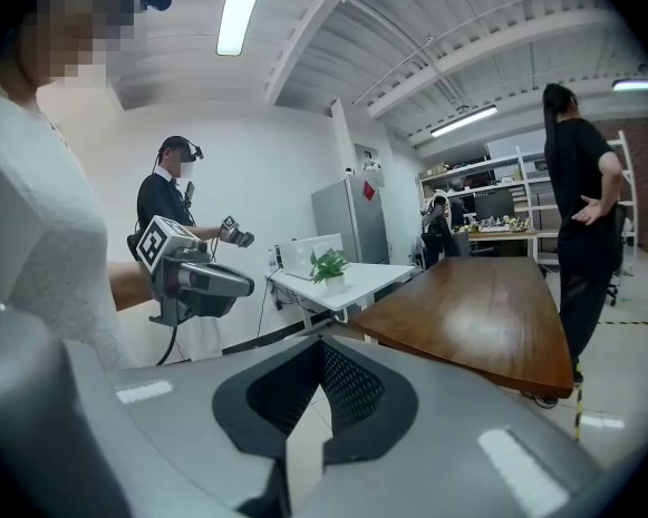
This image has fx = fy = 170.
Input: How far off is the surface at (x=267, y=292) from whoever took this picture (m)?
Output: 1.63
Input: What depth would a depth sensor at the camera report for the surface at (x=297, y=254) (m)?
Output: 1.11
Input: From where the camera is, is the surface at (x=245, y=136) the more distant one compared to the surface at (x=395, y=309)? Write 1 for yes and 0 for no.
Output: 1
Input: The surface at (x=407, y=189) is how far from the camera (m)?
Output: 2.96
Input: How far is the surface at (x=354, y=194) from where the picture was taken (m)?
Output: 1.41
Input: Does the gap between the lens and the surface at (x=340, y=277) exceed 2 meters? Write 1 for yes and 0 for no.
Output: 0
